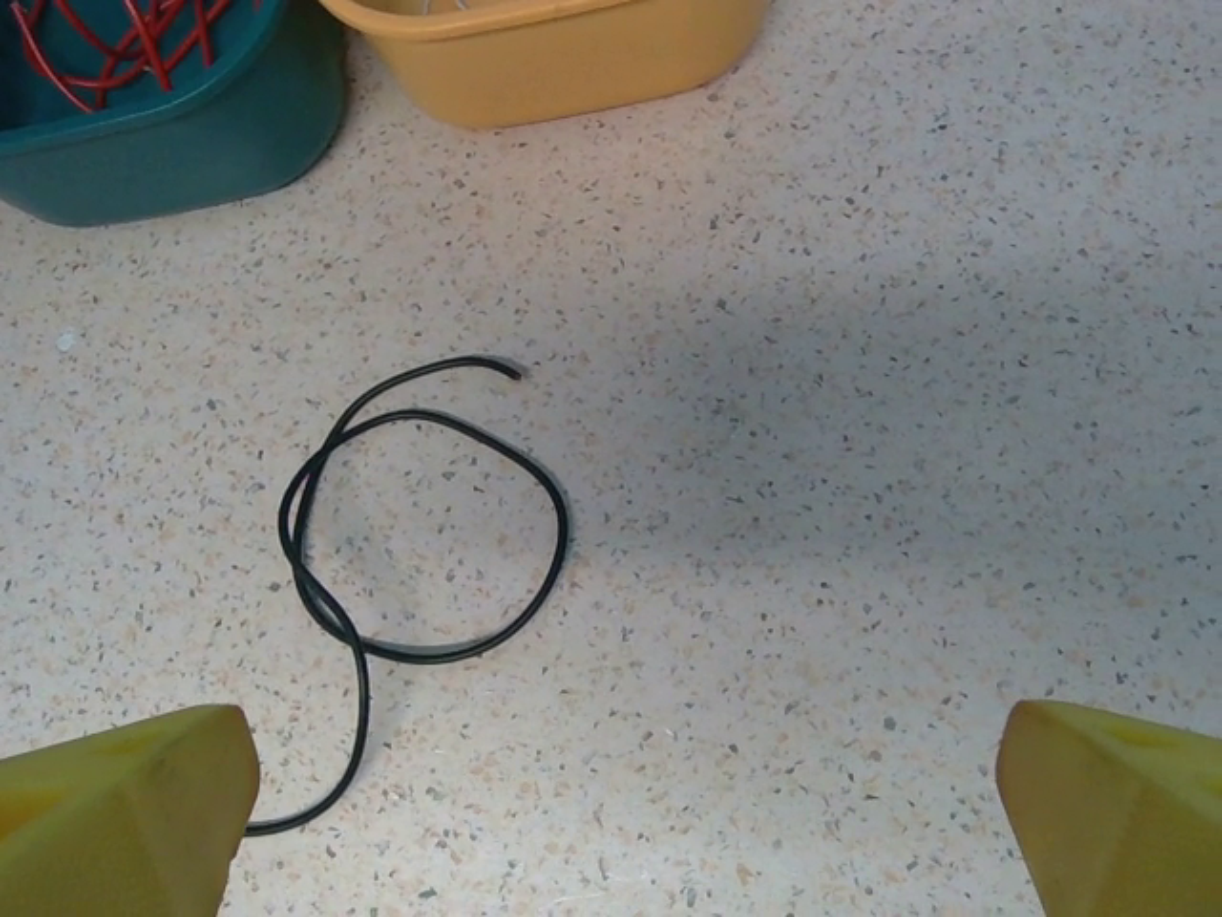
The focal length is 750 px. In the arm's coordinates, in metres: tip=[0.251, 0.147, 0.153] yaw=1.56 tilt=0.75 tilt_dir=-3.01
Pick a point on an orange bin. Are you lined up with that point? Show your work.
Orange bin: at (554, 58)
Spot straight below the gripper: (682, 705)
Gap right in the image ~ -0.032 m
Gap up in the image ~ 0.201 m
Image right, in the arm's axes = (cos(yaw), sin(yaw)) = (cos(1.56), sin(1.56)) = (0.011, 1.000)
Image up, in the arm's axes = (-sin(yaw), cos(yaw)) = (-1.000, 0.011)
Move = gap right * image right + gap up * image up = -0.032 * (0.011, 1.000) + 0.201 * (-1.000, 0.011) = (-0.201, -0.030) m
Goal = tip + move = (0.251, 0.147) + (-0.201, -0.030) = (0.050, 0.117) m
Distance to move = sqrt((-0.201)**2 + (-0.030)**2) = 0.203 m
Lined up (within 0.02 m)? 0.203 >= 0.02, so no
